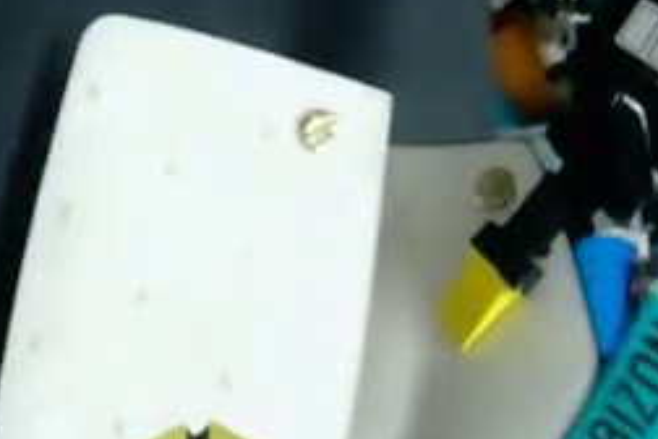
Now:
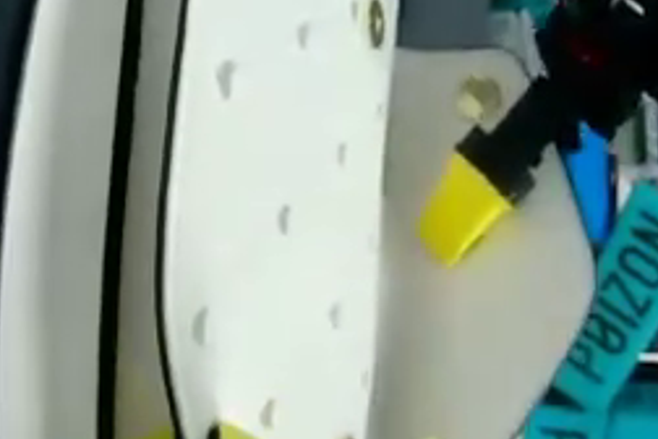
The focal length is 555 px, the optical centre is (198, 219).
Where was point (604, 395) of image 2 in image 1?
out of view
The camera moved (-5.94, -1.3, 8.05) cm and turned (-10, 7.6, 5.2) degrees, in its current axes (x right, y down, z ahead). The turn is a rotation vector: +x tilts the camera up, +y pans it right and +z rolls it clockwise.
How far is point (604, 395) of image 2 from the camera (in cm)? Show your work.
In image 1: out of view, so can't triangulate
Estimated depth ≈ 68.4 cm
